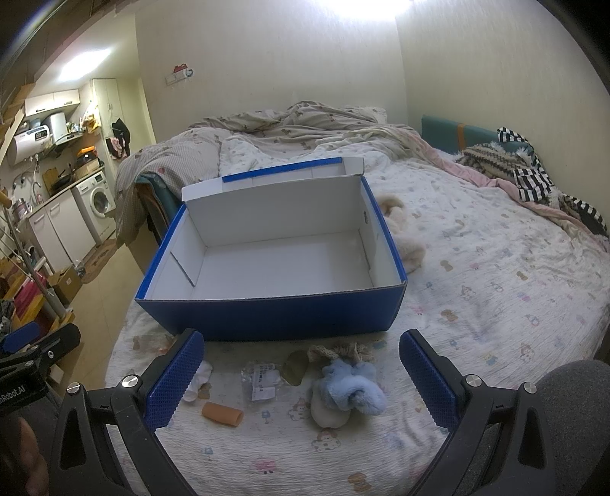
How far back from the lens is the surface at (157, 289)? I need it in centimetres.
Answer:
about 29.5 cm
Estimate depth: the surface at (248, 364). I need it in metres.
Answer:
about 0.293 m
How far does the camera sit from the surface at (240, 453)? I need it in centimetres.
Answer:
about 19.0 cm
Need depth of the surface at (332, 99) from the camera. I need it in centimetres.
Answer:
about 144.4 cm
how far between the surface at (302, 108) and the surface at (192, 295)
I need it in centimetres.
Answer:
about 147.9 cm
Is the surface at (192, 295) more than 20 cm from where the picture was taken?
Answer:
yes
